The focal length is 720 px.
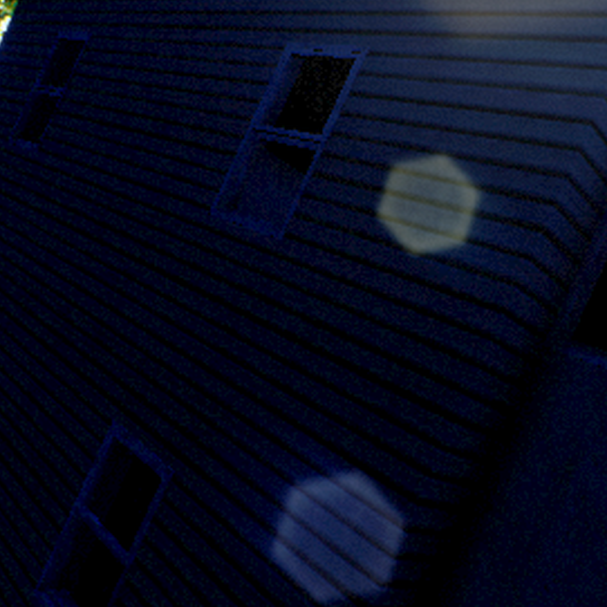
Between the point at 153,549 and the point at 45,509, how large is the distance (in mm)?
1646

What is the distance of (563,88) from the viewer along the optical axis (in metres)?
4.13

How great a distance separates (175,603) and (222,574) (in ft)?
1.61

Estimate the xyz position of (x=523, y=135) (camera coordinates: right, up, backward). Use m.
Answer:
(1.33, 1.00, -4.22)

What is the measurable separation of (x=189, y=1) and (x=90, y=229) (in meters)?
2.57

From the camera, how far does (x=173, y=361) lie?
591cm

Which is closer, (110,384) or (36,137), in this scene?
(110,384)

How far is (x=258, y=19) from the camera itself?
674cm

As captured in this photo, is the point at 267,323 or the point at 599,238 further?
the point at 267,323

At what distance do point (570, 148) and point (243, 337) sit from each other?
267 cm

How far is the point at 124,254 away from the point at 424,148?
3389 mm

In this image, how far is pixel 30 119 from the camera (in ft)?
32.8

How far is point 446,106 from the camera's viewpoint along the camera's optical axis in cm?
474

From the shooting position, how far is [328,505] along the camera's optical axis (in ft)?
14.2

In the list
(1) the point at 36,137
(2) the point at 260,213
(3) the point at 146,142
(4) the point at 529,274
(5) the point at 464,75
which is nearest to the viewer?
(4) the point at 529,274

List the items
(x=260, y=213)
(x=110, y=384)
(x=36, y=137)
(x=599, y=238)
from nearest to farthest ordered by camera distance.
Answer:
(x=599, y=238) < (x=110, y=384) < (x=36, y=137) < (x=260, y=213)

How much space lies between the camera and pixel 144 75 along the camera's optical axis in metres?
7.96

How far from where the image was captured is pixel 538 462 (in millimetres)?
4023

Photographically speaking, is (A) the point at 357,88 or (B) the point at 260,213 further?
(B) the point at 260,213

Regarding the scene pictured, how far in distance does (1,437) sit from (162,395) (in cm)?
256

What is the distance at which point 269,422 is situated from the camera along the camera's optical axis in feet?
16.1

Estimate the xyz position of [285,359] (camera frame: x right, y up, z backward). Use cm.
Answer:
(-10, -40, -501)

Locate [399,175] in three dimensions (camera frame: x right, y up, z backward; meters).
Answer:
(0.67, 0.85, -4.83)
